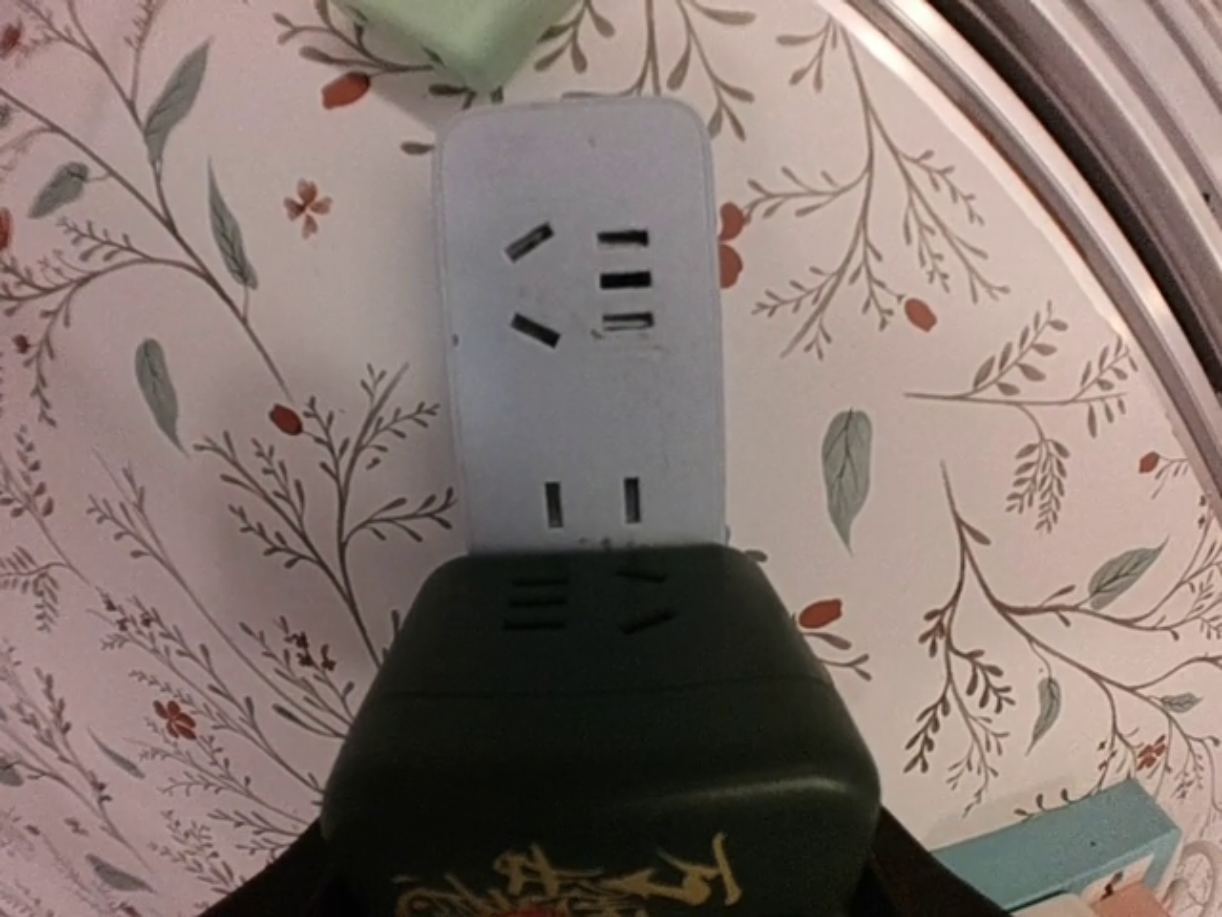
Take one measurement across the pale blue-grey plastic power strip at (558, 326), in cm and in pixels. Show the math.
True size ≈ 4.3 cm
Edges: (446, 333), (720, 317)
Size in the image = √((720 - 446)² + (333 - 317)²) = 274 px
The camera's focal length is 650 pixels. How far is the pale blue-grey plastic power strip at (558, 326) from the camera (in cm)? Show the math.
Depth = focal length · true size / size in the image = 650 · 4.3 / 274 = 10.2 cm
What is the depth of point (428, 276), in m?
0.122
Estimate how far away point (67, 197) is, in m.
0.114
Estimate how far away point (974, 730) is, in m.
0.152
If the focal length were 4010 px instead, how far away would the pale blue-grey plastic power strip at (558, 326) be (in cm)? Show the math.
Depth = focal length · true size / size in the image = 4010 · 4.3 / 274 = 62.9 cm
